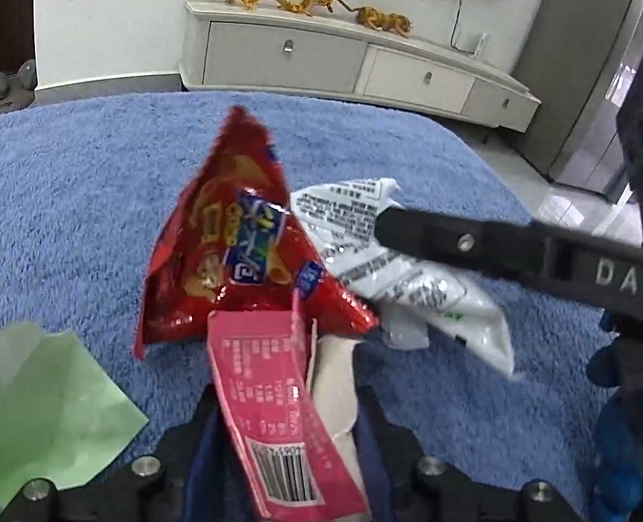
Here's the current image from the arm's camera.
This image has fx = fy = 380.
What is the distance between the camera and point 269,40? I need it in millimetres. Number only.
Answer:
1101
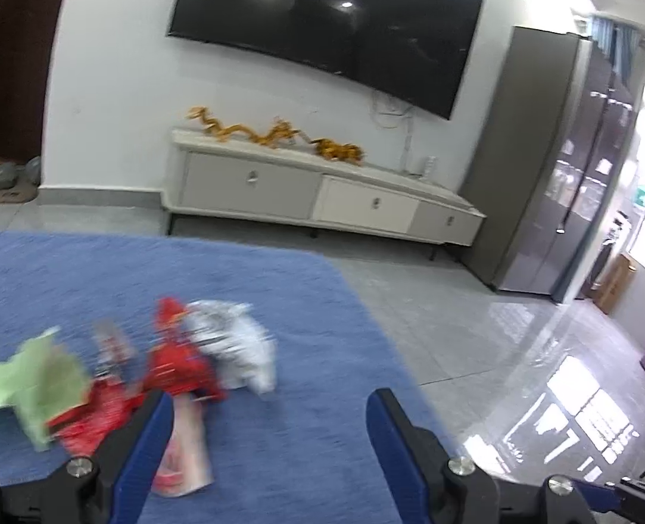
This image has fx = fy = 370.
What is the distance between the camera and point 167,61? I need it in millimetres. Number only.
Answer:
1284
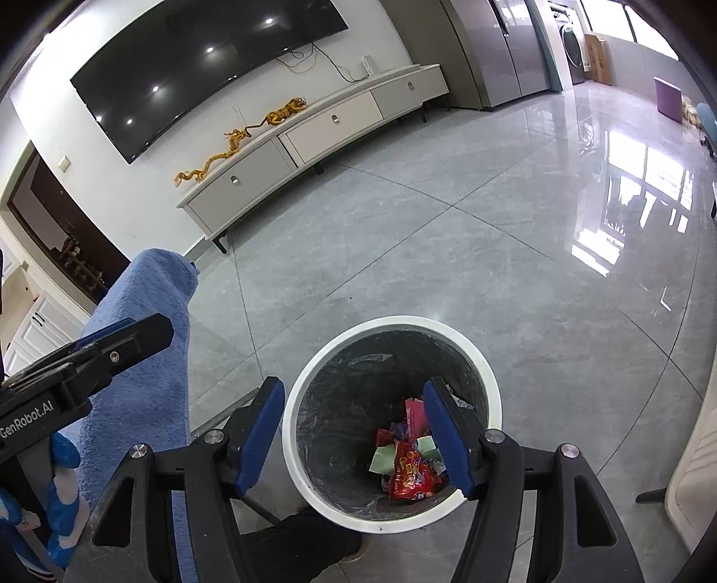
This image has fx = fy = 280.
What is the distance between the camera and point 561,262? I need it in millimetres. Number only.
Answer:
546
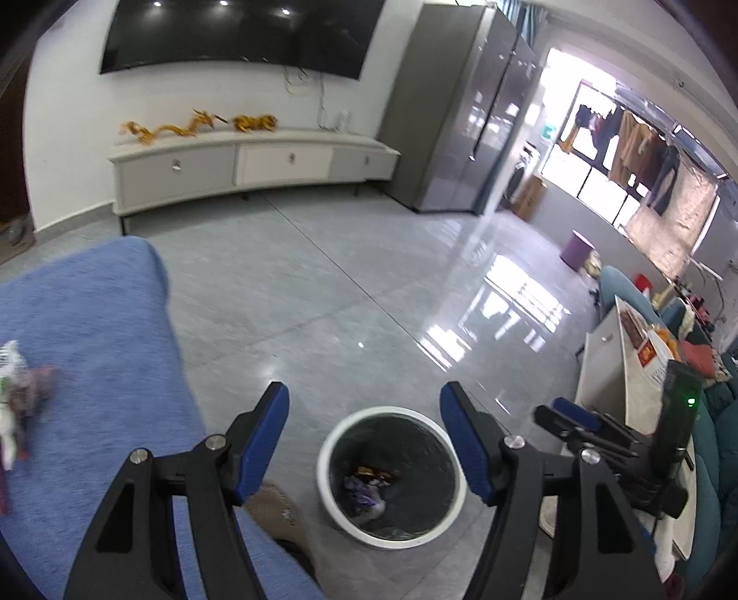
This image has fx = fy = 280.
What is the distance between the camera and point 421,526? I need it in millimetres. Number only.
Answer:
358
